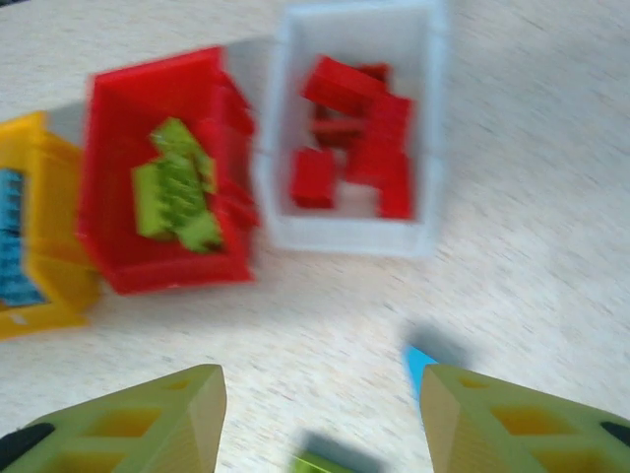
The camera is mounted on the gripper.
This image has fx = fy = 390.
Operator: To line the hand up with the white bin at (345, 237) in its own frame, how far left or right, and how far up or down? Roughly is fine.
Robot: Right: 2cm; down: 5cm.
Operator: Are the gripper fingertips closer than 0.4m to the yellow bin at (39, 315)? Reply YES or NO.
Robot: YES.
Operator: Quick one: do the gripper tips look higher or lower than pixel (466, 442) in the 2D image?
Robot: Higher.
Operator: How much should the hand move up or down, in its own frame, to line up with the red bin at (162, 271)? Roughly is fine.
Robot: Down: 8cm.
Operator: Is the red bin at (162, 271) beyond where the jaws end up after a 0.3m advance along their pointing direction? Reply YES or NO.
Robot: NO.
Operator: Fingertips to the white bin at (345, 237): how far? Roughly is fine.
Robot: 19cm.
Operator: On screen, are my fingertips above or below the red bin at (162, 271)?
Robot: Below.
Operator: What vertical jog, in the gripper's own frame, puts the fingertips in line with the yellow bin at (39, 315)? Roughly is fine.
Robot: Down: 12cm.
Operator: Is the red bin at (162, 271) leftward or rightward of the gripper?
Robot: Left.
